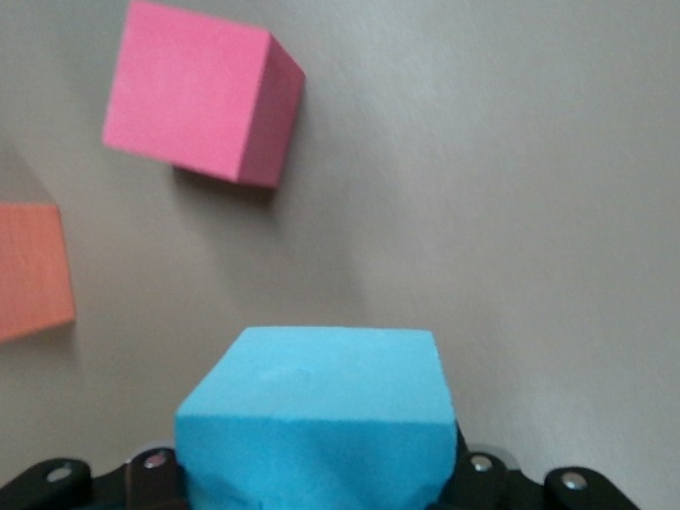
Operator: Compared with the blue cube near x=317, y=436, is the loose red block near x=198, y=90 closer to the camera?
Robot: No
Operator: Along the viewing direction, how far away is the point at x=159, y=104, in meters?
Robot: 0.199 m
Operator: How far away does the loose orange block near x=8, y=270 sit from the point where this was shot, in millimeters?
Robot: 237 mm
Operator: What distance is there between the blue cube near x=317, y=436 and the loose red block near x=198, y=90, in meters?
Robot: 0.147 m
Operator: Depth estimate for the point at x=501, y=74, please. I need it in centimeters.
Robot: 23.6 cm
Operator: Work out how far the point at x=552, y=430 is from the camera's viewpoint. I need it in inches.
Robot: 9.7 in
